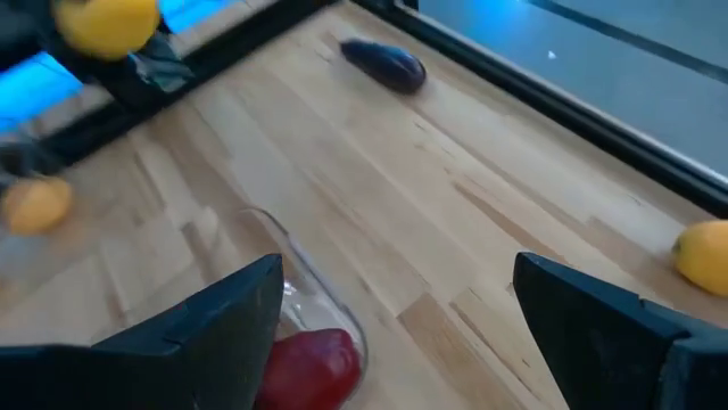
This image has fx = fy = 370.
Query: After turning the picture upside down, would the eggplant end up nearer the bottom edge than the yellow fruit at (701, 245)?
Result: Yes
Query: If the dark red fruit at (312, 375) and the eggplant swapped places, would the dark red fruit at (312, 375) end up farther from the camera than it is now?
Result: Yes
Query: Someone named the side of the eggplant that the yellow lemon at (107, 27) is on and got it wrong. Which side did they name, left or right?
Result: Right
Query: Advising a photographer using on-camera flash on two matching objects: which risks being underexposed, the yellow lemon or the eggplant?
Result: The eggplant
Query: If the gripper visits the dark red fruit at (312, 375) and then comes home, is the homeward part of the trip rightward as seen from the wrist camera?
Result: Yes
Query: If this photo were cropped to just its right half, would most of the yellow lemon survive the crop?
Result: No
